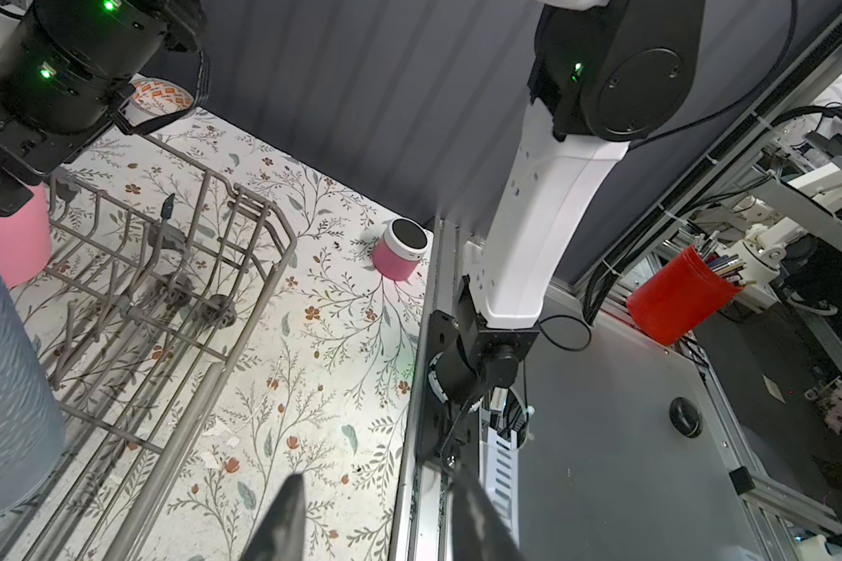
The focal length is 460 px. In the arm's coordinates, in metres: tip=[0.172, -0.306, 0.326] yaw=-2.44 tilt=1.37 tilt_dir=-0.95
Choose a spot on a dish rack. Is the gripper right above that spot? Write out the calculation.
Dish rack: at (141, 322)
Going straight down, the gripper lands: below the picture
Offset right in the picture ≈ -0.106 m
Offset up in the picture ≈ 0.228 m
Picture right, in the arm's axes = (cos(yaw), sin(yaw)) = (cos(-2.44), sin(-2.44)) = (-0.764, -0.645)
Picture up, in the arm's axes = (-sin(yaw), cos(yaw)) = (0.645, -0.764)
Move = offset right × picture right + offset up × picture up = -0.106 × (-0.764, -0.645) + 0.228 × (0.645, -0.764) = (0.228, -0.106) m
Goal = tip + move = (0.172, -0.306) + (0.228, -0.106) = (0.400, -0.412) m
Length of the move = √(0.228² + (-0.106)²) = 0.251 m
Lined up (within 0.02 m)? 0.251 ≥ 0.02, so no
